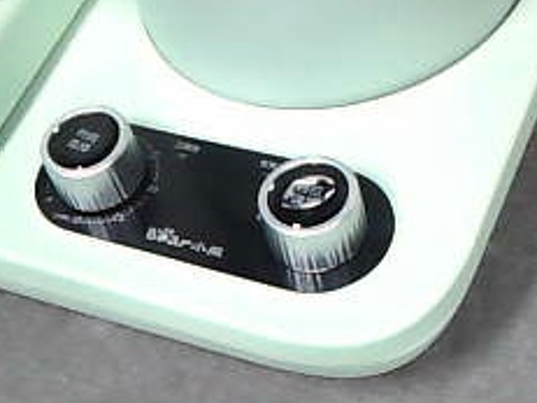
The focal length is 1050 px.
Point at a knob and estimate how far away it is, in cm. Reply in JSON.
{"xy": [314, 222], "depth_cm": 32.9}
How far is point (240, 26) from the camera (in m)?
0.352
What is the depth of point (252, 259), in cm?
34.7
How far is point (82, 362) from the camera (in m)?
0.408
